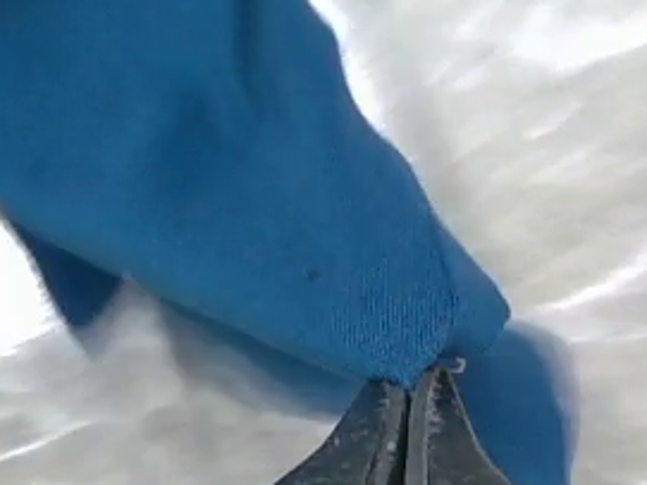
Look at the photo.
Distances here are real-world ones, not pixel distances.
(1) How far is the point at [63, 397] to the point at [590, 115]? Round it.
Solution: around 12 inches
(2) Camera-to-point at [590, 115] range? Round it.
Solution: around 20 inches
(3) what is distance of the point at [578, 206] to the camera
Round it.
Solution: around 19 inches
(4) What is the distance between the camera and the point at [266, 474]? Round it.
Solution: around 18 inches
(5) Along the viewing direction, how far away is the point at [476, 27]? Round it.
Solution: around 20 inches
